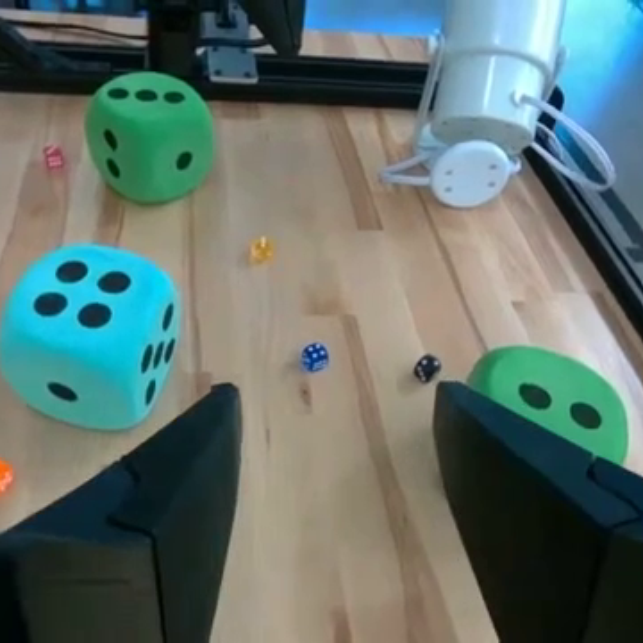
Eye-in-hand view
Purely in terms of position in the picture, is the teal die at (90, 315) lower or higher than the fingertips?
higher
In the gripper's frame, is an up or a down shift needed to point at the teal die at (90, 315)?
down
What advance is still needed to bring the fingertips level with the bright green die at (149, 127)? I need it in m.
~0.37 m
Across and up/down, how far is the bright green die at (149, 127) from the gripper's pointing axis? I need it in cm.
left 12 cm, up 4 cm
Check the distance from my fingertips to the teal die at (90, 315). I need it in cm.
~23 cm
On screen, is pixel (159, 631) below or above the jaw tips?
below
